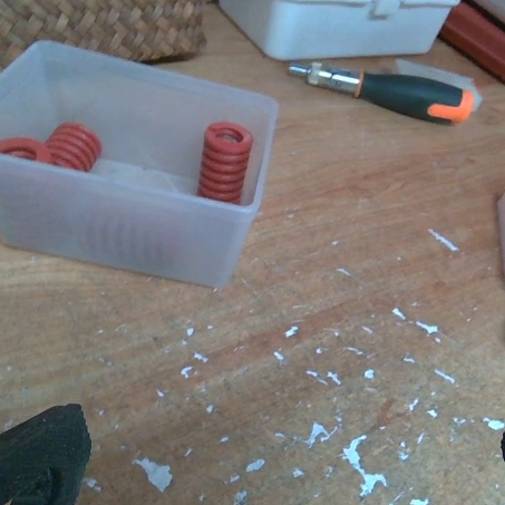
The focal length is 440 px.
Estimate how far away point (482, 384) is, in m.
0.256
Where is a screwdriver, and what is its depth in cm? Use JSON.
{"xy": [390, 90], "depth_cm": 41.2}
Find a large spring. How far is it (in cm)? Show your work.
Pixel: (226, 162)
Endpoints: (202, 156), (246, 166)
Size in the image = sqrt((246 - 202)^2 + (166 - 156)^2) = 45 px
Actual size: about 2.8 cm
Depth = focal length * actual size / size in the image = 440 * 2.8 / 45 = 27.4 cm
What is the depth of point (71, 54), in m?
0.251
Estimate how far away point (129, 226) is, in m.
0.214
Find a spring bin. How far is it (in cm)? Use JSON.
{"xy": [107, 213], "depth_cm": 20.7}
